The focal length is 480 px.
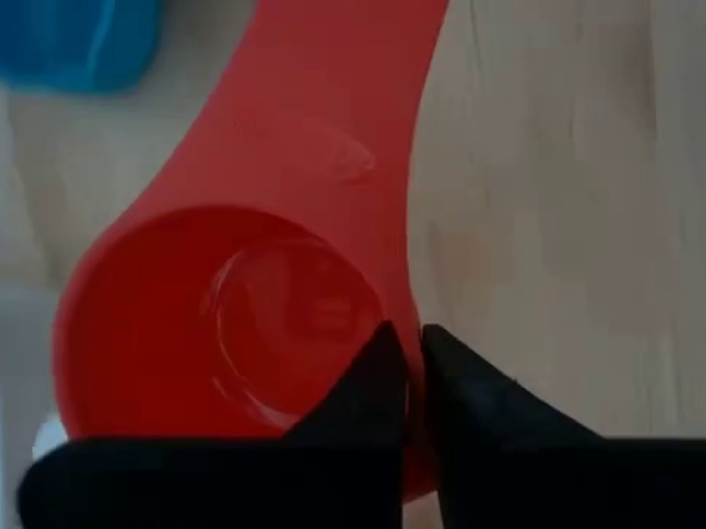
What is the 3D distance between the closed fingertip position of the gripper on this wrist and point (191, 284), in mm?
65

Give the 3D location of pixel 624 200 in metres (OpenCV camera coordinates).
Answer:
(0.102, -0.024, 0.174)

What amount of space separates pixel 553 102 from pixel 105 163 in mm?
187

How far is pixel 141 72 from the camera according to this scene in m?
0.203

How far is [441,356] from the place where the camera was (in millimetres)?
86

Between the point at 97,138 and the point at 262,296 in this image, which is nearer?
the point at 262,296

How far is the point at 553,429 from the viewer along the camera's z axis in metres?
0.059

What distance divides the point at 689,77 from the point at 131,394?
206 mm

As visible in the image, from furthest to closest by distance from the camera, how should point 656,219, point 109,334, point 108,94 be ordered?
point 108,94
point 656,219
point 109,334

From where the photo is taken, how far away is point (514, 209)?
7.16 inches

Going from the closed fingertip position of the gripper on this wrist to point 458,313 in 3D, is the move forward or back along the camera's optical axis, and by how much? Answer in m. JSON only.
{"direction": "forward", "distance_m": 0.082}

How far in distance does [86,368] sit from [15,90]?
0.545ft

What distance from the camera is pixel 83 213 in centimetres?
21.7

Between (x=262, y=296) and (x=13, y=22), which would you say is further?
(x=13, y=22)

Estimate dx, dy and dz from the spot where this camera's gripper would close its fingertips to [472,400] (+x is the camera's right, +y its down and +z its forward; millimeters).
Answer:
(2, 0, -40)

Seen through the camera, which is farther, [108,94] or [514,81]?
[108,94]

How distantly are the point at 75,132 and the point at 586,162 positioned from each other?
0.212 meters

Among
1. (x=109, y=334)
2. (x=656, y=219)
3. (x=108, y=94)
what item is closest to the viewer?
(x=109, y=334)

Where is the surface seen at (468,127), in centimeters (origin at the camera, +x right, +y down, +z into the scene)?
(4.5, -5.3, 18.1)

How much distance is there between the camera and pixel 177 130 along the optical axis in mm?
204

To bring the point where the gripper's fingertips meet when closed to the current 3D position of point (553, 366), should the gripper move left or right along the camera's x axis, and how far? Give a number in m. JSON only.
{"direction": "right", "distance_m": 0.065}

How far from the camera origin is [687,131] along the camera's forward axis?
0.546ft

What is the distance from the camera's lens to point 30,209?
8.71 inches

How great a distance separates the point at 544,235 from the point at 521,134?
0.131 feet

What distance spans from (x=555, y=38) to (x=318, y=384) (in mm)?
149

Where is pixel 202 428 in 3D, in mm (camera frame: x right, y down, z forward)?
(-39, 43, 126)

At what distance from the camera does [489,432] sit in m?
0.060
